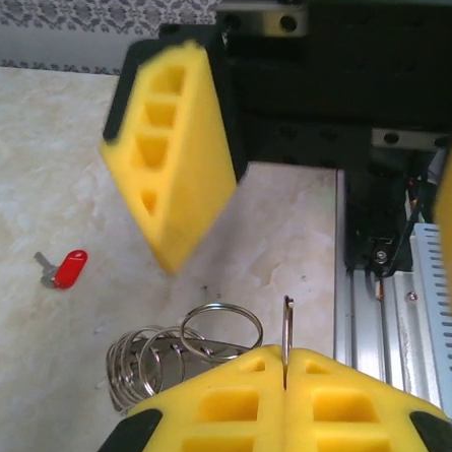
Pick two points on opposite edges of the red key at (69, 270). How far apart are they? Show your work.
Physical span ≈ 4.6 cm
Opposite edges: (59, 288), (82, 250)
Span in the image = √((82 - 59)² + (288 - 250)²) = 44 px
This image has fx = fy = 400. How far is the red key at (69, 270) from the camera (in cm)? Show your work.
Depth = focal length · physical span / span in the image = 400 · 4.6 / 44 = 41.8 cm
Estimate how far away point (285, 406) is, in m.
0.066
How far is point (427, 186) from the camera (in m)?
0.501
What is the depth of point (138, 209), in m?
0.100
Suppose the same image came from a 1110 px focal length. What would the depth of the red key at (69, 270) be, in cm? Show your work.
Depth = focal length · physical span / span in the image = 1110 · 4.6 / 44 = 116.0 cm
